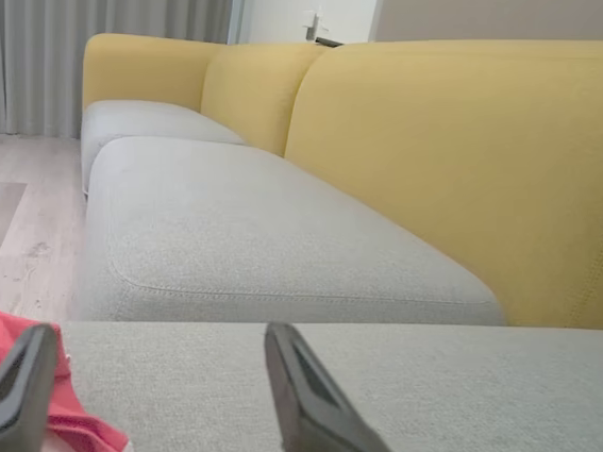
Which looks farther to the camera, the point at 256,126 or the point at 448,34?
the point at 256,126

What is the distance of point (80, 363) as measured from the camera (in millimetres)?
325

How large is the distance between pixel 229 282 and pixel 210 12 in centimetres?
332.1

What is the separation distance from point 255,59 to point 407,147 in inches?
43.50

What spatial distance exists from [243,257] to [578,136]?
1.561ft

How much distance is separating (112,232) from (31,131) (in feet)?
10.017

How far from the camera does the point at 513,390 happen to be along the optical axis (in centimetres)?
41.6

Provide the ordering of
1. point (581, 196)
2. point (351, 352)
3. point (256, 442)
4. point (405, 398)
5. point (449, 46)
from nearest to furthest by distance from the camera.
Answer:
1. point (256, 442)
2. point (405, 398)
3. point (351, 352)
4. point (581, 196)
5. point (449, 46)

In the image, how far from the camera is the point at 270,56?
1.948 meters

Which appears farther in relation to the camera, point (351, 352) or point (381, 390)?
point (351, 352)

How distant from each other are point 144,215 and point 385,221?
0.450 m

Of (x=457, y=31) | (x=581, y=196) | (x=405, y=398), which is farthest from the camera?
(x=457, y=31)

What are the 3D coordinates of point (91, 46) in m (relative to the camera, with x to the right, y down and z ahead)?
(-1.070, -0.946, 2.647)

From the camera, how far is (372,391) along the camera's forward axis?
36.6cm

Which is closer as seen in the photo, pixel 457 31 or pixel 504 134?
pixel 504 134

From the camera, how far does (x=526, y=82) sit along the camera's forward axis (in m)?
0.923

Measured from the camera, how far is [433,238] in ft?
3.385

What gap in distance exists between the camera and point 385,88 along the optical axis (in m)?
1.258

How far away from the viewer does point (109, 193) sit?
0.944 meters

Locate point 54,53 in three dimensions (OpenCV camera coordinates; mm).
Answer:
(-1566, -1137, 3228)

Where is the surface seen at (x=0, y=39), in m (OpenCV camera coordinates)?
(-1.866, -1.210, 3.075)

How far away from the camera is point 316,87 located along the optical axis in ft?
5.207

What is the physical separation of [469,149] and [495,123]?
57 mm
